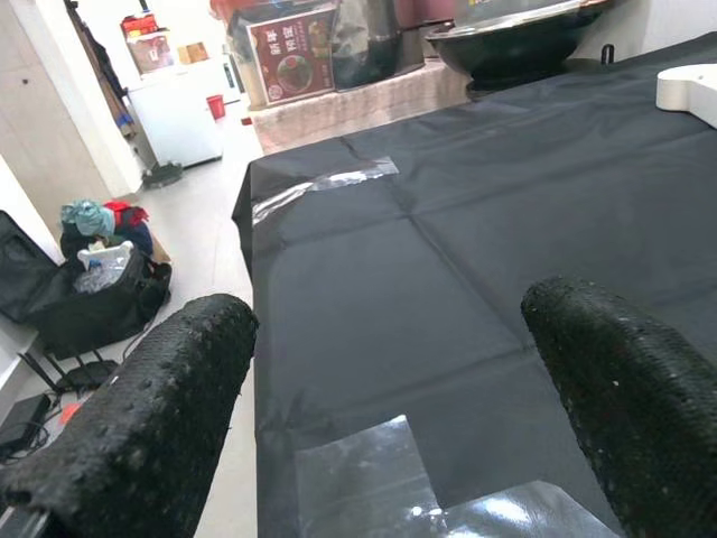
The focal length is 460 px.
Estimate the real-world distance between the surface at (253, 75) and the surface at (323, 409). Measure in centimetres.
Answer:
That's roughly 108.2cm.
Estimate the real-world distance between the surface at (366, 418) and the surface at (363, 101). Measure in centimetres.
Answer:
That's roughly 106.2cm.
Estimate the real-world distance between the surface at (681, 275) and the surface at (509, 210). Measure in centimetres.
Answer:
That's roughly 14.1cm.
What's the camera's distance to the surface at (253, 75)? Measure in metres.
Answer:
It's 1.138m away.
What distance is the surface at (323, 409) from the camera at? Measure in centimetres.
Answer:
Depth: 24.3cm.
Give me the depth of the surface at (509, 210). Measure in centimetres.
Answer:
Roughly 38.3cm.
